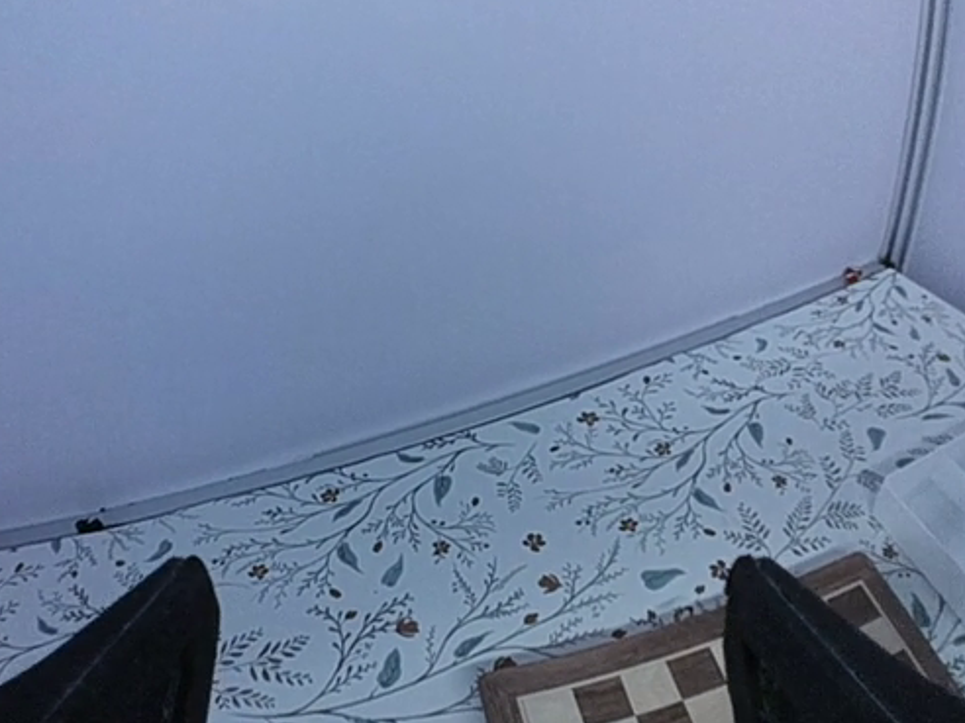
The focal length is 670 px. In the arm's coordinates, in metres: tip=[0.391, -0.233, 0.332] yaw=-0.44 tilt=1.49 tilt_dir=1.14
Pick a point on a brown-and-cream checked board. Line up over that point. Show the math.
Brown-and-cream checked board: at (644, 688)
Going straight down, the gripper lands: below the image
Gap right in the image ≈ 0.090 m
Gap up in the image ≈ 0.111 m
Image right, in the arm's axes = (cos(yaw), sin(yaw)) = (cos(-0.44), sin(-0.44)) = (0.905, -0.426)
Image up, in the arm's axes = (-sin(yaw), cos(yaw)) = (0.426, 0.905)
Move = gap right × image right + gap up × image up = 0.090 × (0.905, -0.426) + 0.111 × (0.426, 0.905) = (0.129, 0.062) m
Target = tip + move = (0.391, -0.233) + (0.129, 0.062) = (0.520, -0.171) m
Length of the move = √(0.129² + 0.062²) = 0.143 m
Lined up to begin with (within 0.02 m)? 0.143 ≥ 0.02, so no
